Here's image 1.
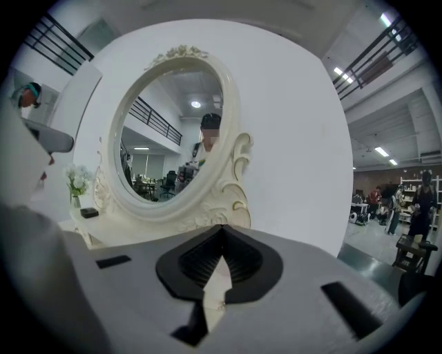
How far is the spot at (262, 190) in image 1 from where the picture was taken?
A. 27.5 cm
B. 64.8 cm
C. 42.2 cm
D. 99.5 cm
A. 27.5 cm

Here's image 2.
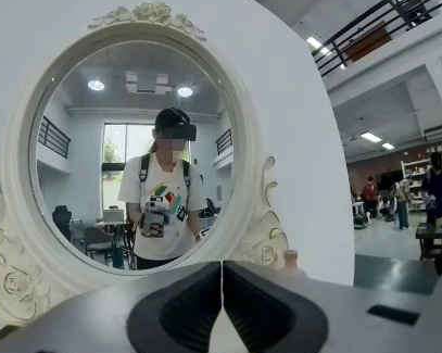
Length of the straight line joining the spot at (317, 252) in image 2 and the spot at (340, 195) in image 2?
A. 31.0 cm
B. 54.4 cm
A. 31.0 cm

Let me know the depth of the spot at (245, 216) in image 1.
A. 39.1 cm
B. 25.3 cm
B. 25.3 cm

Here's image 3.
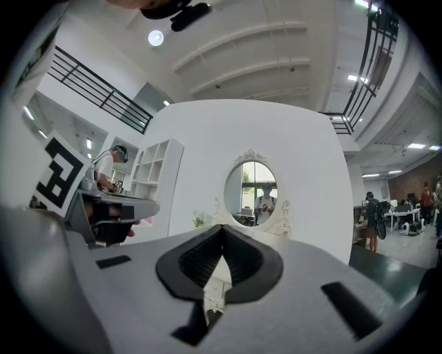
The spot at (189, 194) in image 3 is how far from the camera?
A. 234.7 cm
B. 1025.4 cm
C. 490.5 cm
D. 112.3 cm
D. 112.3 cm

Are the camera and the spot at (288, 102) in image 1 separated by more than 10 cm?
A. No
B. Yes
B. Yes

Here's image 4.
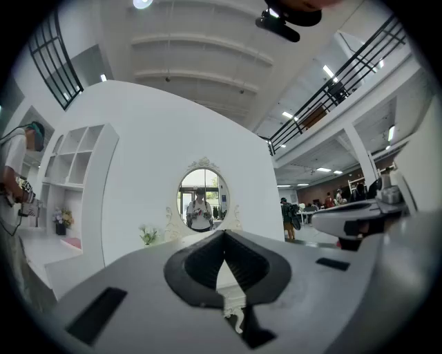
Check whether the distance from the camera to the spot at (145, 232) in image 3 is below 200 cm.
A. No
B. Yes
B. Yes

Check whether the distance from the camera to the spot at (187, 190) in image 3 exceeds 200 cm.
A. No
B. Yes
A. No

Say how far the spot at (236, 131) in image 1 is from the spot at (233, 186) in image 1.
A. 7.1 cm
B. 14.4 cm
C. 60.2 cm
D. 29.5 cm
B. 14.4 cm

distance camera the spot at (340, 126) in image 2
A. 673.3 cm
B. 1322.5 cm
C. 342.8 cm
C. 342.8 cm

